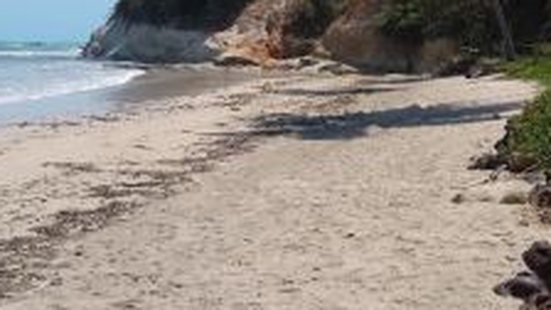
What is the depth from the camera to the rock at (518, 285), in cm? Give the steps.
Edge pixels: (496, 293), (535, 274)
Physical size parallel to the image plane ≈ 23.9 cm
Size in the image = √((535 - 496)² + (293 - 274)²) = 43 px
Focal length ≈ 1110 px
Depth = focal length · physical size / size in the image = 1110 · 23.9 / 43 = 617.0 cm
